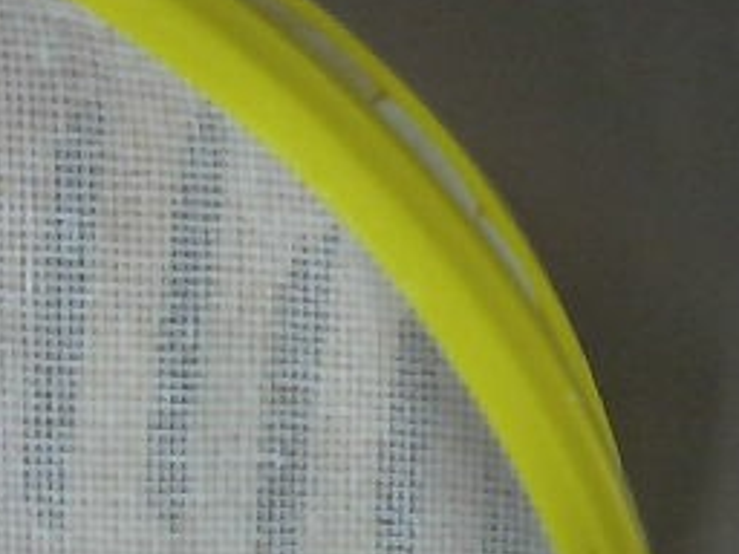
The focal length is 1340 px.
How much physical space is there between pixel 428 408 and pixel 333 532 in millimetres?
19

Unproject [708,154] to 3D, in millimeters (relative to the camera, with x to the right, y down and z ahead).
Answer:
(64, -23, 250)

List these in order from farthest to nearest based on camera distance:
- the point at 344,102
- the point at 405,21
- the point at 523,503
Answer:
the point at 405,21 → the point at 523,503 → the point at 344,102

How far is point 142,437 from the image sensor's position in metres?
0.159

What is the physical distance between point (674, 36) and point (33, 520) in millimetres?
146

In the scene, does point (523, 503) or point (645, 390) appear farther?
point (645, 390)

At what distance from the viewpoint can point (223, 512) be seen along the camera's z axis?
160 mm

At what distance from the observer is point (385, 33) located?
251mm

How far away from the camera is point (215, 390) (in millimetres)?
157

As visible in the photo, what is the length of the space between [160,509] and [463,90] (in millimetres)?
118

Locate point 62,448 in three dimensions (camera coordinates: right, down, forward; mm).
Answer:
(-35, 20, 160)

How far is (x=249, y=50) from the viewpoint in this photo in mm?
109

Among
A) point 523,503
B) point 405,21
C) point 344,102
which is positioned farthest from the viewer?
point 405,21

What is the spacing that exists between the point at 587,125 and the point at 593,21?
19 millimetres

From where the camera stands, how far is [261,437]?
0.158 metres

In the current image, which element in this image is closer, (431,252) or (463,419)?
(431,252)

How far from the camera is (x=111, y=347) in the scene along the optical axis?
0.156m

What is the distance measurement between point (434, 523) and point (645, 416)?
0.115 meters

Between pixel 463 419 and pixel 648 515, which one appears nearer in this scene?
pixel 463 419

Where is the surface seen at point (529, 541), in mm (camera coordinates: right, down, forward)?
(18, 30, 152)

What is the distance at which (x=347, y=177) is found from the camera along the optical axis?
111mm

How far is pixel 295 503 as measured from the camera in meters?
0.159

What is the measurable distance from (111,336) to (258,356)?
16mm
